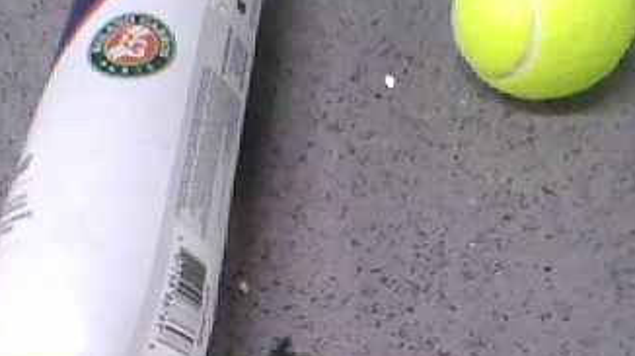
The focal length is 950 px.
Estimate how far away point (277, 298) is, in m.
0.330
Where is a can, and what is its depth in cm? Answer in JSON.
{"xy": [94, 302], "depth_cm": 26.0}
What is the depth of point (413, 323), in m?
0.318
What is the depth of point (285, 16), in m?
0.413
